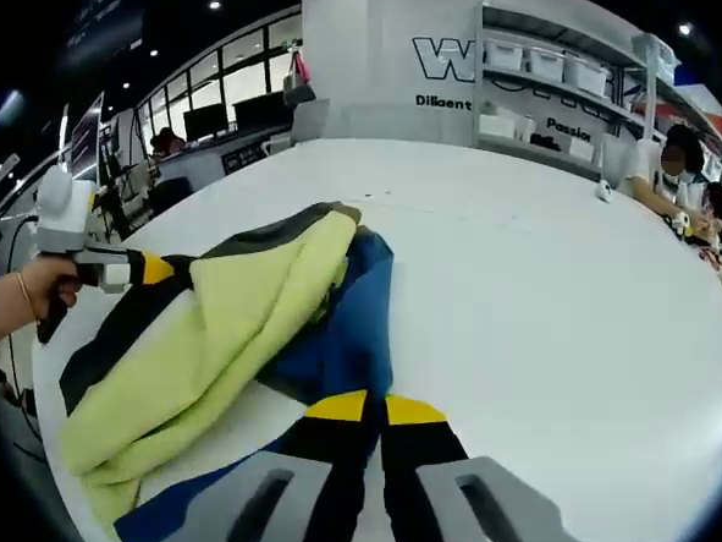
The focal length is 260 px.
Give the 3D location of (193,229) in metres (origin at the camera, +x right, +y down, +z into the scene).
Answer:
(-0.284, -0.071, 0.366)

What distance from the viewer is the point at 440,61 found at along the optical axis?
172.0 centimetres

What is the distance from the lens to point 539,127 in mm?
1705

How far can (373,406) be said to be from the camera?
101 millimetres

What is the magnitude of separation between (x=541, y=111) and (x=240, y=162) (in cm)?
275.8

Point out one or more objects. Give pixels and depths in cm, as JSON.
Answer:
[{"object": "white table", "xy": [551, 289], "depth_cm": 21.1}]

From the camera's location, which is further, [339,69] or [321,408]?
[339,69]

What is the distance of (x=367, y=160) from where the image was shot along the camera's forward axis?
60.1 centimetres

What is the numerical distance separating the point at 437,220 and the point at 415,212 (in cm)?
3.6

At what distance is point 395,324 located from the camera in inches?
7.64

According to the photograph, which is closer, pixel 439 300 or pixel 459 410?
pixel 459 410

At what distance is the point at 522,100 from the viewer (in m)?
1.63

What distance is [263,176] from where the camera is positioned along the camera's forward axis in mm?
569

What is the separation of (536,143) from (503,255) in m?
1.89

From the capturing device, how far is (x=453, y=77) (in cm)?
177.4

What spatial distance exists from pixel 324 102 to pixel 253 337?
216.2 cm

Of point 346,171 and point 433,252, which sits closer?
point 433,252

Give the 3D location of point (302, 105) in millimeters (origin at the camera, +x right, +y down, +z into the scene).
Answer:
(-534, -1467, 1910)
